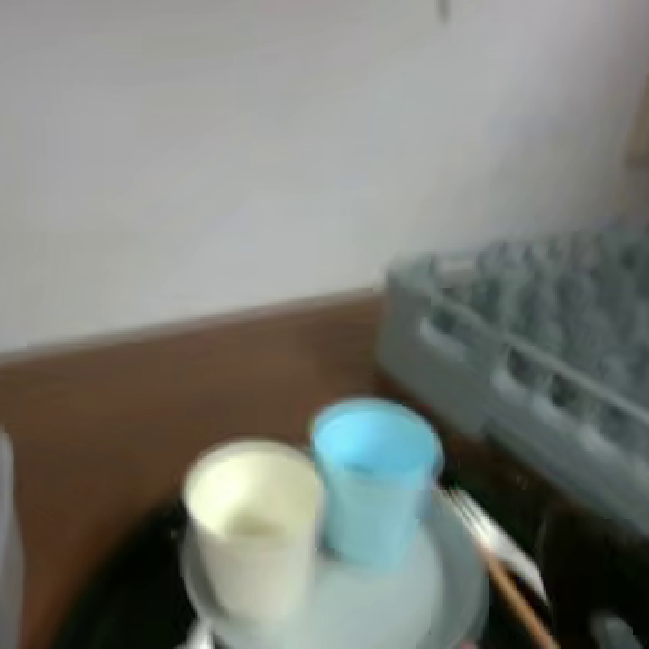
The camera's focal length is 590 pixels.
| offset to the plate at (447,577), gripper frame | right by 0.121 metres, down by 0.236 metres and forward by 0.193 metres |
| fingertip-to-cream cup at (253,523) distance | 0.292 metres |
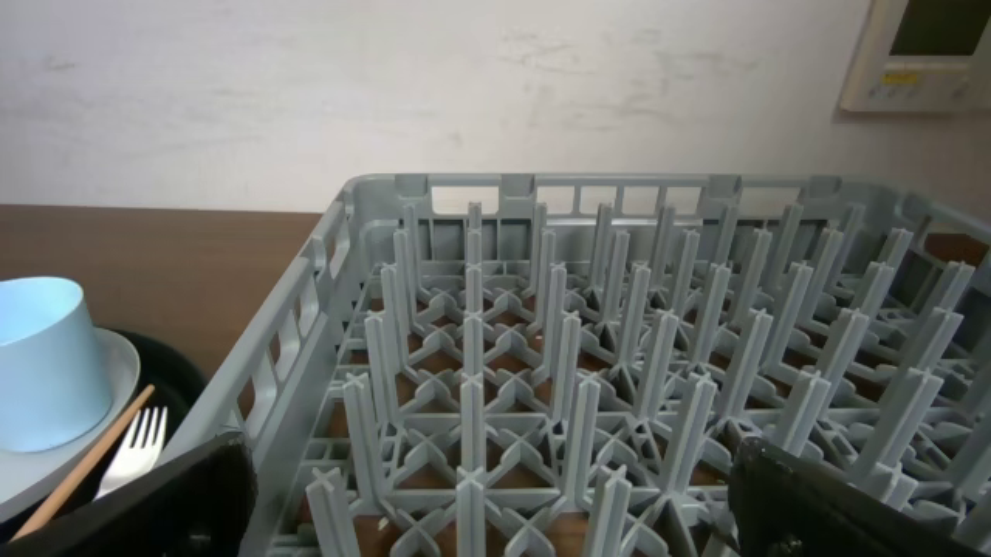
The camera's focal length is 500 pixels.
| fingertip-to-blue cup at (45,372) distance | 0.287 metres |
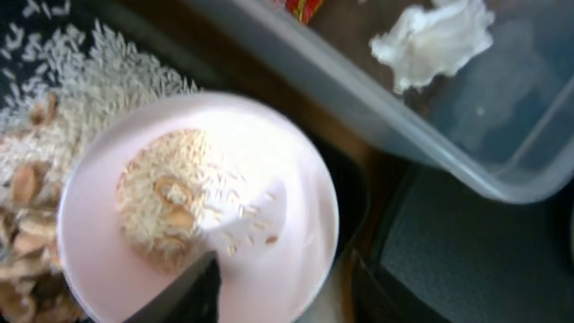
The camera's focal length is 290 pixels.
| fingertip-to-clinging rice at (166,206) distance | 0.088 metres |
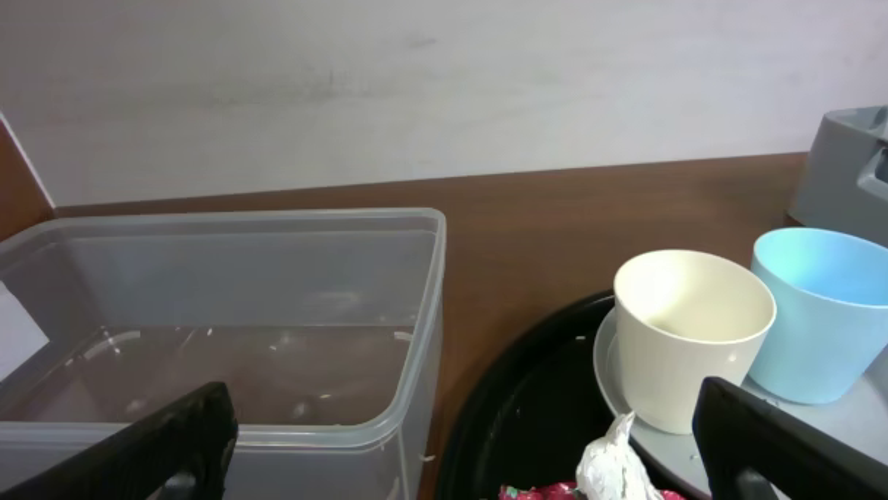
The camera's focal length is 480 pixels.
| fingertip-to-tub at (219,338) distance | 0.352 metres |
